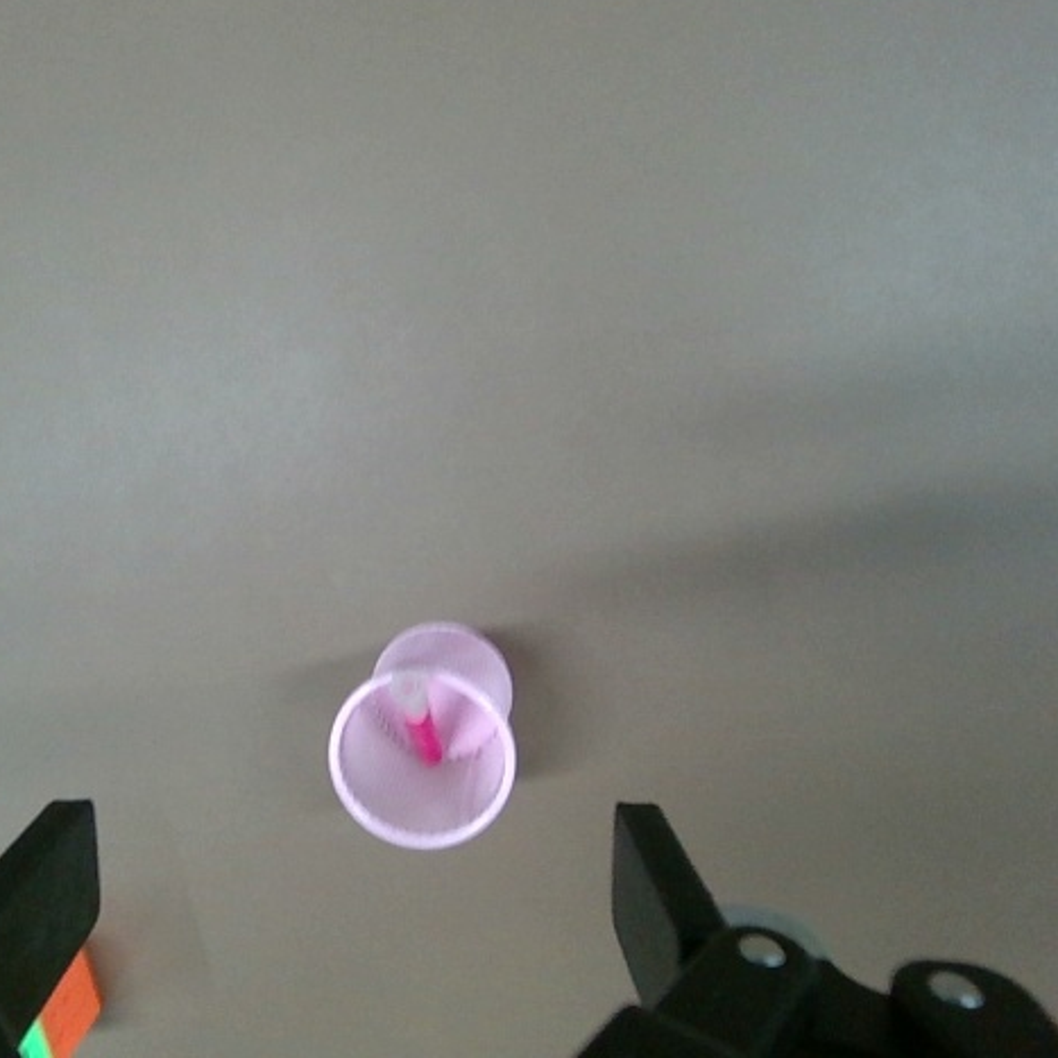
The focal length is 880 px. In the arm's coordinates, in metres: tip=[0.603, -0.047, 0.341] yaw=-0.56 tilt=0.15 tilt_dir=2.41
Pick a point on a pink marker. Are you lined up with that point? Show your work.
Pink marker: at (408, 689)
Going straight down, the gripper lands at: (486, 593)
Gap right in the image ≈ -0.031 m
Gap up in the image ≈ -0.033 m
Image right, in the arm's axes = (cos(yaw), sin(yaw)) = (cos(-0.56), sin(-0.56)) = (0.847, -0.531)
Image up, in the arm's axes = (-sin(yaw), cos(yaw)) = (0.531, 0.847)
Move = gap right * image right + gap up * image up = -0.031 * (0.847, -0.531) + (-0.033) * (0.531, 0.847) = (-0.044, -0.011) m
Target = tip + move = (0.603, -0.047) + (-0.044, -0.011) = (0.559, -0.058) m
Distance to move = sqrt((-0.044)^2 + (-0.011)^2) = 0.045 m
Lined up (within 0.02 m)? 0.045 >= 0.02, so no
